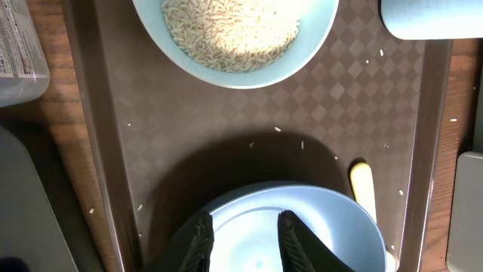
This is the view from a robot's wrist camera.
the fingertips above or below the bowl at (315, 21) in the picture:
Below
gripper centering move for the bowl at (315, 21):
Right by 4.8 centimetres and up by 6.9 centimetres
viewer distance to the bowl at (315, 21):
16.1 centimetres
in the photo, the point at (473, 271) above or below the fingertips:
Below
